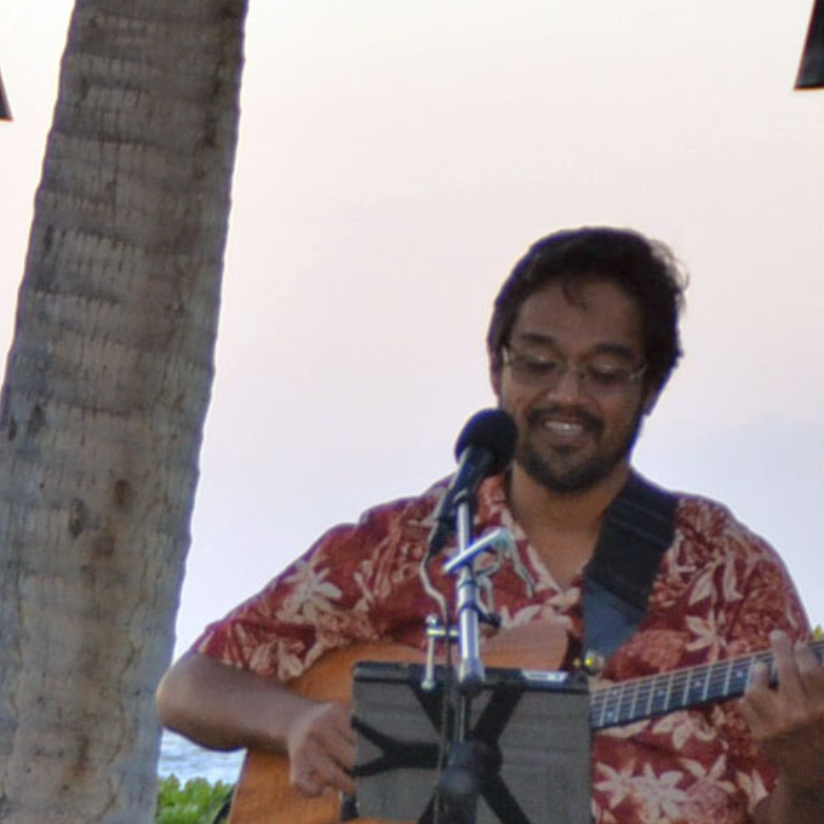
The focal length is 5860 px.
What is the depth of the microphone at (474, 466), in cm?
696.1
